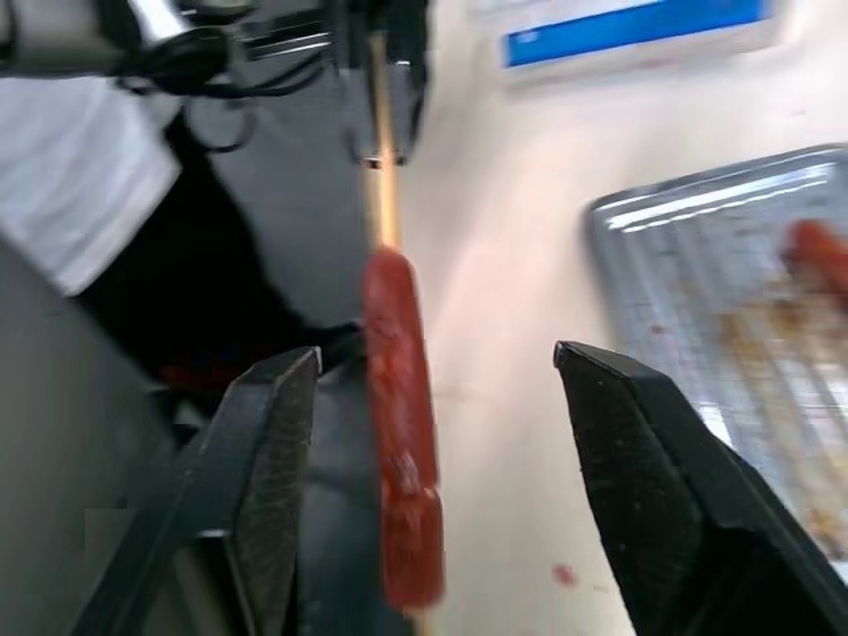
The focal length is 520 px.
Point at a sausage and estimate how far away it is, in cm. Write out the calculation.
Location: (399, 380)
Edges: (377, 430), (434, 426)
Size in pixels = sqrt((434 - 377)^2 + (430 - 426)^2) = 57 px
Actual size ≈ 1.2 cm
Distance from the camera = focal length * actual size / size in pixels = 520 * 1.2 / 57 = 10.9 cm
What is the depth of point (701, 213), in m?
0.270
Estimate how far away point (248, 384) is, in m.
0.076
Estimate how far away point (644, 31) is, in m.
0.321
